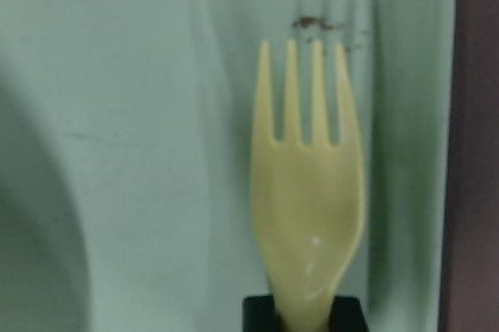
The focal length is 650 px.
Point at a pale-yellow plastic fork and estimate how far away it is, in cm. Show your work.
Position in the image: (307, 182)
Edge pixels: (257, 239), (359, 239)
Size in the image = 359 - 257 = 102 px
Actual size ≈ 2.3 cm
Distance = focal length * actual size / size in the image = 650 * 2.3 / 102 = 14.7 cm
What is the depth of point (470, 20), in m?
0.149
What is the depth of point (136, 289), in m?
0.161
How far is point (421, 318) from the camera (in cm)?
16.0
